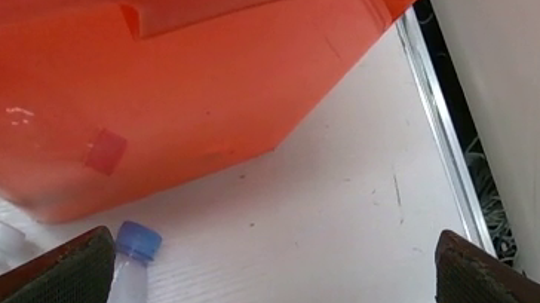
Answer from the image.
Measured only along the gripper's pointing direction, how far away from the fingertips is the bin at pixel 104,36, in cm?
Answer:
Roughly 6.7 centimeters
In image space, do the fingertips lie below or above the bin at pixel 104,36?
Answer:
Below
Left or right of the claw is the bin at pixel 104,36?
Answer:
Left
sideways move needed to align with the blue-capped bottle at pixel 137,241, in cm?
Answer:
Left: 11.2 centimeters
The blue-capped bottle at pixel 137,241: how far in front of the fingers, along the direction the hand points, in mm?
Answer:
Roughly 152 millimeters
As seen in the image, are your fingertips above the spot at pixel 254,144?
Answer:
No
